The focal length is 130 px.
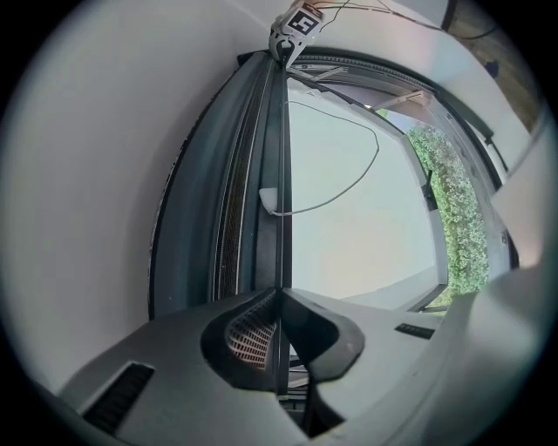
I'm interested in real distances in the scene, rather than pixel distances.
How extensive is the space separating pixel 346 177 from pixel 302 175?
0.129 meters

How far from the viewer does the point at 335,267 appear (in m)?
0.236

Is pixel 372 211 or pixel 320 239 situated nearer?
pixel 320 239

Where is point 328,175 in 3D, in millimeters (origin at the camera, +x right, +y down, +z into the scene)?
(118, -114, 297)

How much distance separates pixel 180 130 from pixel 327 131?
39.2cm

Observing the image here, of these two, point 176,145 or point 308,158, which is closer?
point 176,145

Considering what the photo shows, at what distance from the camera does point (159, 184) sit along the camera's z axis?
155 millimetres

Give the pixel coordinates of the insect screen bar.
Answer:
(283,140)

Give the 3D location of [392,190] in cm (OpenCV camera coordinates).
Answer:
(37.7, -10.7, 35.1)

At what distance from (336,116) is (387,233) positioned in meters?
0.446

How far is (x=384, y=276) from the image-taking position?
25.9 centimetres

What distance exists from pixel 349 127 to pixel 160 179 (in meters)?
0.569

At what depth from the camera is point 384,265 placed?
26.7cm

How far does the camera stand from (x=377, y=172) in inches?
13.86

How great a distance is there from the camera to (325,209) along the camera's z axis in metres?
0.266

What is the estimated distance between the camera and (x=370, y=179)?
1.092 feet

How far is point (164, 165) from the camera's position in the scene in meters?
0.158
